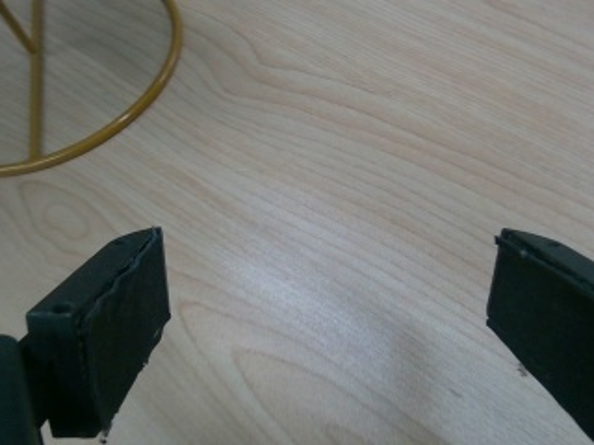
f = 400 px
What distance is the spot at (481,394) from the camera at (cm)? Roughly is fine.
13 centimetres.
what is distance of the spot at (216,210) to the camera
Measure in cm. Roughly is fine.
17 centimetres.
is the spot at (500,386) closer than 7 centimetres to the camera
No.
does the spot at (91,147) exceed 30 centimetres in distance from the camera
No.
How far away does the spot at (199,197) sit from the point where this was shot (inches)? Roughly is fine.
7 inches.
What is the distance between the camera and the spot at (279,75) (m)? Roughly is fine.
0.20 metres.
